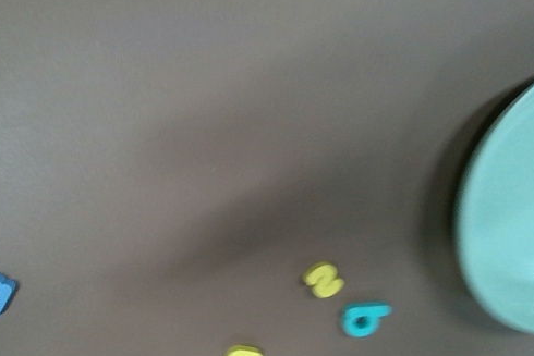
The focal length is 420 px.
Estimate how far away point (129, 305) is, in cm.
29.4
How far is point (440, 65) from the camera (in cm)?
27.0
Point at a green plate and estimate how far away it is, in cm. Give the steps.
Location: (516, 226)
Opposite edges: (505, 108), (505, 323)
Apparent size = 323 - 108 = 215 px
Actual size ≈ 15.1 cm
Distance = focal length × actual size / apparent size = 420 × 15.1 / 215 = 29.5 cm
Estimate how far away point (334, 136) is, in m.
0.276
